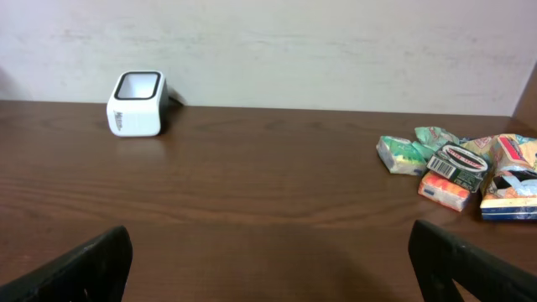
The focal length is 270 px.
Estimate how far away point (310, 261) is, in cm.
28.3
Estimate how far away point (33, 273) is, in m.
0.063
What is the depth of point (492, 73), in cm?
58.1
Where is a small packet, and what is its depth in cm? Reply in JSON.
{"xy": [401, 158], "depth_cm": 40.7}
